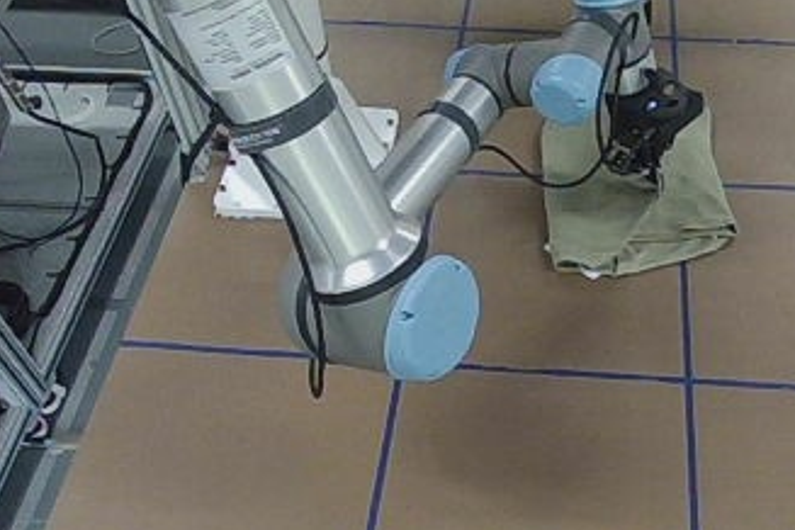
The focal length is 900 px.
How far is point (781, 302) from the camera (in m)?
1.317
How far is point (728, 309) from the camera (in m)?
1.309
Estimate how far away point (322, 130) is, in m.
0.709
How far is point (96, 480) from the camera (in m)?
1.141
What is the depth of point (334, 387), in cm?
122.6
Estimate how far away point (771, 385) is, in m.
1.232
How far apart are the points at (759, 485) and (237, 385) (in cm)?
70.9
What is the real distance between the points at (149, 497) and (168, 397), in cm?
15.1
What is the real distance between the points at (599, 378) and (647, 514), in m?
0.215
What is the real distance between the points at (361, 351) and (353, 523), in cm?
35.3
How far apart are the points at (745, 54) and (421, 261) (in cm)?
112.8
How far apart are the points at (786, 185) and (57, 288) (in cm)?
181.7
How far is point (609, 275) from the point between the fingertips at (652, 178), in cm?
15.4
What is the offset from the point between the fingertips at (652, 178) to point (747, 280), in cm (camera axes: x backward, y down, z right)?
-4.1, 14.3, 14.8
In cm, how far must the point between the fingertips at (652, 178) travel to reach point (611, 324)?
22.1
